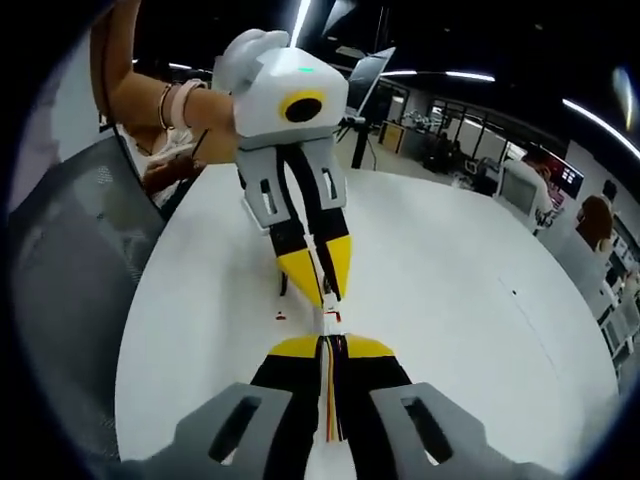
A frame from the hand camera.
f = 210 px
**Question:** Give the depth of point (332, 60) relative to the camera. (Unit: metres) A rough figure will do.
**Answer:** Estimated at 4.17m.

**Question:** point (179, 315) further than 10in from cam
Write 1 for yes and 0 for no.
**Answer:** 0

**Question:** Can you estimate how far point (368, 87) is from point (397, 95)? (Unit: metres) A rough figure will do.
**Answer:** 5.87m

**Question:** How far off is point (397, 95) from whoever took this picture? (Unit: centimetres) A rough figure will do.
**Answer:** 465cm.

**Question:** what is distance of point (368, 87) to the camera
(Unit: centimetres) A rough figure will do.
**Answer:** The camera is 47cm from point (368, 87).

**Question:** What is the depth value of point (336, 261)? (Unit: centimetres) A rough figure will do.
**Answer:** Roughly 16cm.

